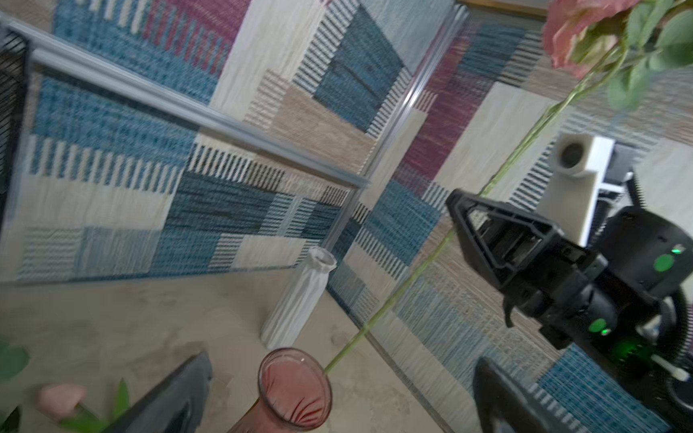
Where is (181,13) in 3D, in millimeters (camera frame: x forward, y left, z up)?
(412, 251, 290)

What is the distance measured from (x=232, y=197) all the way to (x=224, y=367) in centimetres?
35.6

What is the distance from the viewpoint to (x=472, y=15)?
2.574ft

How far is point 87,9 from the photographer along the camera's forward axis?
0.346m

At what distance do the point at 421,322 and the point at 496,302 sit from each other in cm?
21.7

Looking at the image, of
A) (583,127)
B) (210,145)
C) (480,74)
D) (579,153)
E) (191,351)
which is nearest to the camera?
(579,153)

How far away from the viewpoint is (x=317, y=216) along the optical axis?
3.058 feet

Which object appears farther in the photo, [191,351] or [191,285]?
[191,285]

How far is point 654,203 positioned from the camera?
1.783 ft

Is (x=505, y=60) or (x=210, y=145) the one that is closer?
(x=210, y=145)

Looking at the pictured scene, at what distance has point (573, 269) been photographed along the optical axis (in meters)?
0.213

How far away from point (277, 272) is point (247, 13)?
0.655m

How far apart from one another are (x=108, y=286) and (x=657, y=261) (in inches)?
32.20

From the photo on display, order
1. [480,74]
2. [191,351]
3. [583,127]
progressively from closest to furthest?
[191,351] → [583,127] → [480,74]

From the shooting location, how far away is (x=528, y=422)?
2.68 inches

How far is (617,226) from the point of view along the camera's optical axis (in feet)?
0.884

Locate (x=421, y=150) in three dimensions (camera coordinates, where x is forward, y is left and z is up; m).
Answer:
(0.854, -0.232, 0.196)

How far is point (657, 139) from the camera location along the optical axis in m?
0.548

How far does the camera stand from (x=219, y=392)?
483mm

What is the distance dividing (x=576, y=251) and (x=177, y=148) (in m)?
0.616

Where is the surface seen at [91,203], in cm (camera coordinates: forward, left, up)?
(47.4, 45.2, 2.1)

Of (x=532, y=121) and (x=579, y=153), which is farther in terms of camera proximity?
(x=532, y=121)

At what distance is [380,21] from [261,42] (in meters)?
0.316
